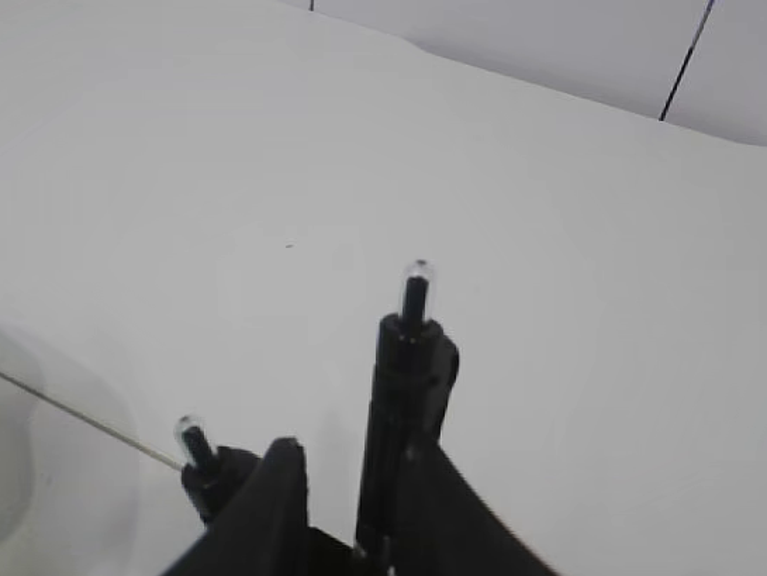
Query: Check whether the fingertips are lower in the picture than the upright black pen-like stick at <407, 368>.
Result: yes
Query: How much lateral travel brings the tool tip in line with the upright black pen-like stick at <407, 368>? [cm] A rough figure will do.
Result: right 1
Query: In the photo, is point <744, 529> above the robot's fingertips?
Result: no
